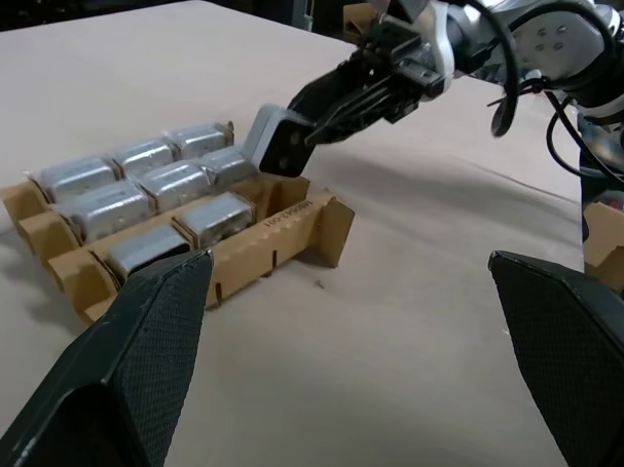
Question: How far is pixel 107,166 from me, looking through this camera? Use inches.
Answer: Approximately 10.6 inches.

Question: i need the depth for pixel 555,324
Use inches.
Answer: 3.0 inches, roughly.

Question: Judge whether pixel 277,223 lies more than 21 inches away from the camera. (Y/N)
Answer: N

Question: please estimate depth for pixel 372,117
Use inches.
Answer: Estimated at 10.3 inches.

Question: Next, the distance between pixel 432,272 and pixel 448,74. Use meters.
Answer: The distance is about 0.137 meters.

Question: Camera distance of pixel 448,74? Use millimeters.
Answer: Its depth is about 252 millimeters.

